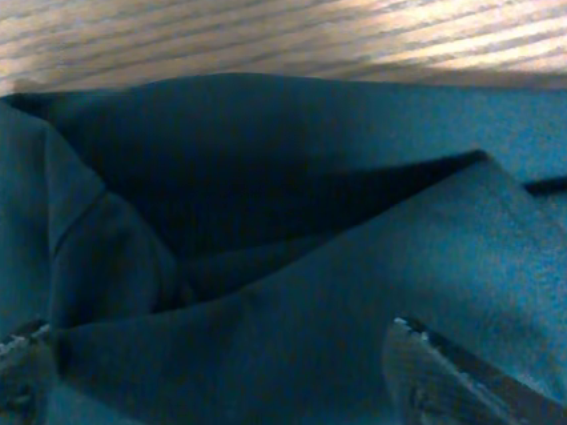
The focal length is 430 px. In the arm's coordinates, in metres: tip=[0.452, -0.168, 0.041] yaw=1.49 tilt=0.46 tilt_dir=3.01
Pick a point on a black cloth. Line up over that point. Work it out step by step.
Black cloth: at (241, 213)
Going straight down, the gripper lands at: (218, 324)
Gap right in the image ~ 0.007 m
Gap up in the image ~ 0.027 m
Image right, in the arm's axes = (cos(yaw), sin(yaw)) = (cos(1.49), sin(1.49)) = (0.081, 0.997)
Image up, in the arm's axes = (-sin(yaw), cos(yaw)) = (-0.997, 0.081)
Move = gap right * image right + gap up * image up = 0.007 * (0.081, 0.997) + 0.027 * (-0.997, 0.081) = (-0.026, 0.009) m
New position = tip + move = (0.452, -0.168) + (-0.026, 0.009) = (0.426, -0.159) m
Length of the move = sqrt((-0.026)**2 + 0.009**2) = 0.028 m
Lined up already (within 0.02 m)? 0.028 >= 0.02, so no
